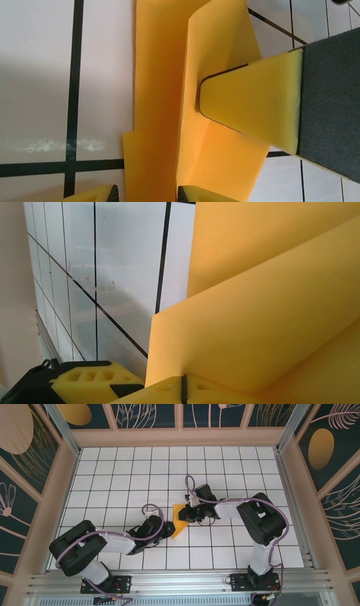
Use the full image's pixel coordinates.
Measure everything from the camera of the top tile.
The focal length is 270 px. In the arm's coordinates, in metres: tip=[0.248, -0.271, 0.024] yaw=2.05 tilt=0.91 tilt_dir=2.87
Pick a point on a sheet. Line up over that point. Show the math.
Sheet: pixel (159, 58)
Spot straight below the gripper: (121, 191)
Offset right in the image ~ 0.017 m
Offset up in the image ~ 0.057 m
Image right, in the arm's axes = (cos(yaw), sin(yaw)) = (cos(2.05), sin(2.05)) = (-0.461, 0.887)
Image up, in the arm's axes = (-sin(yaw), cos(yaw)) = (-0.887, -0.461)
Move = offset right * image right + offset up * image up = 0.017 * (-0.461, 0.887) + 0.057 * (-0.887, -0.461) = (-0.058, -0.011) m
Goal = tip + move = (0.248, -0.271) + (-0.058, -0.011) = (0.190, -0.282) m
Length of the move = sqrt((-0.058)**2 + (-0.011)**2) = 0.059 m
Lined up to begin with (within 0.02 m)? 0.059 >= 0.02, so no
